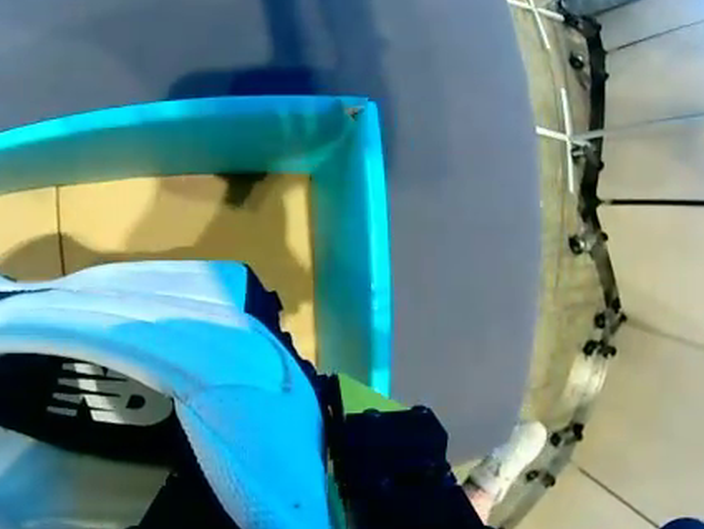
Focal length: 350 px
A string stretched from point (512, 418) to point (552, 228) would measure 47.2 in.
The camera is separated from point (570, 349) by 57.8 in.
Point (72, 78) has a depth from the camera of 7.7 in.
The range from the camera to point (502, 436) is 14.3 in.
Along the camera's viewing axis, point (512, 418) is 14.3 in out.
Point (135, 203) lies at roughly 8.9 in from the camera.
Point (552, 228) lies at roughly 51.6 in from the camera.
